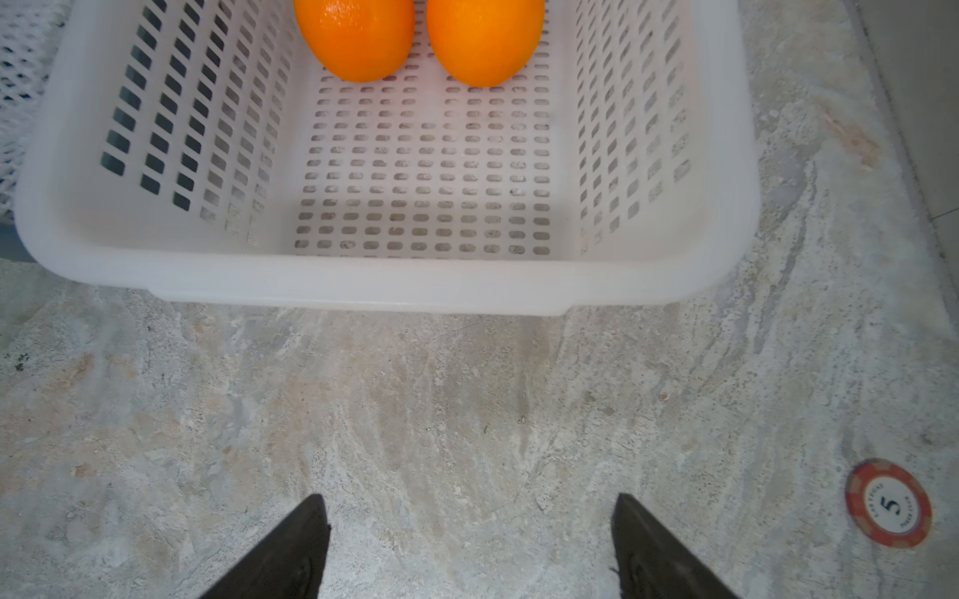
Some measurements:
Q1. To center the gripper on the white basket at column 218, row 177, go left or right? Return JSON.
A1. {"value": "left"}

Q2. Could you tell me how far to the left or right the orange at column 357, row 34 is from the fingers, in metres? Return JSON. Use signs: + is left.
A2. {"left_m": 0.068}

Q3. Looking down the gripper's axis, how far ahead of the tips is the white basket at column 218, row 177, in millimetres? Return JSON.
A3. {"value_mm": 140}

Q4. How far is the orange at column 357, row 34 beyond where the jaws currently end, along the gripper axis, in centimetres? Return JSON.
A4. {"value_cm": 19.4}

